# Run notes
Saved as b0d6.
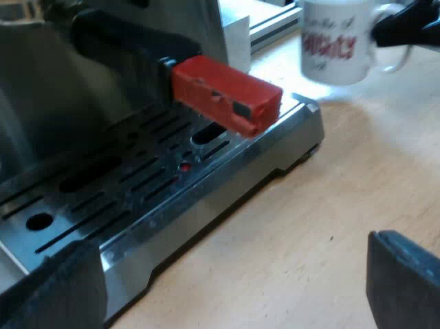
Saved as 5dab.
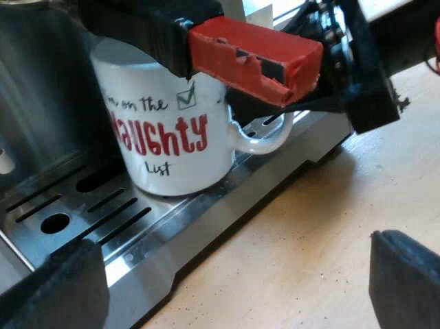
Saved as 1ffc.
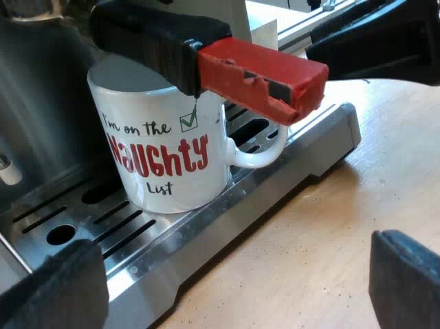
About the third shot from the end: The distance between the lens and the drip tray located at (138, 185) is 0.330 m.
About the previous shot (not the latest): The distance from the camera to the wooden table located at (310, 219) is 0.336 m.
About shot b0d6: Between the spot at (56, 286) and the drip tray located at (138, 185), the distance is 0.240 m.
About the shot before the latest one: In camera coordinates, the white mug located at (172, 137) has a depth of 0.256 m.
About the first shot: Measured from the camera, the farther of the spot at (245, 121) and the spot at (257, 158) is the spot at (257, 158).
